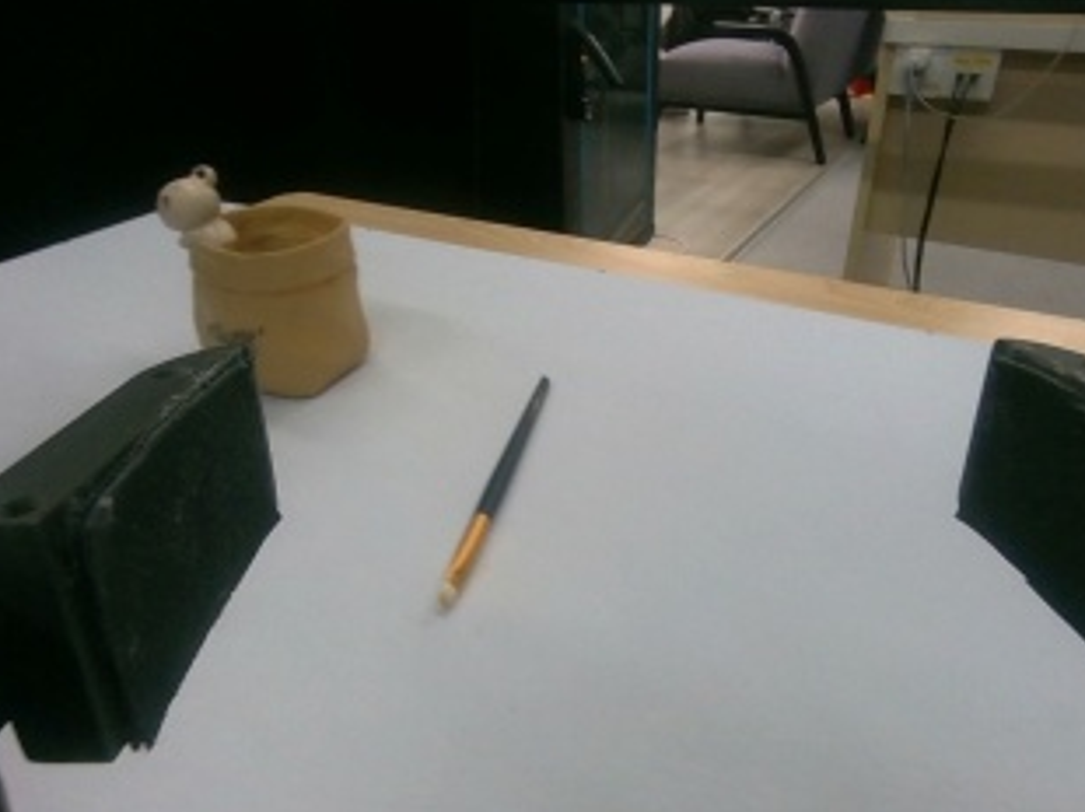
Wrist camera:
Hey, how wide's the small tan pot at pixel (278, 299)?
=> 3.1 inches
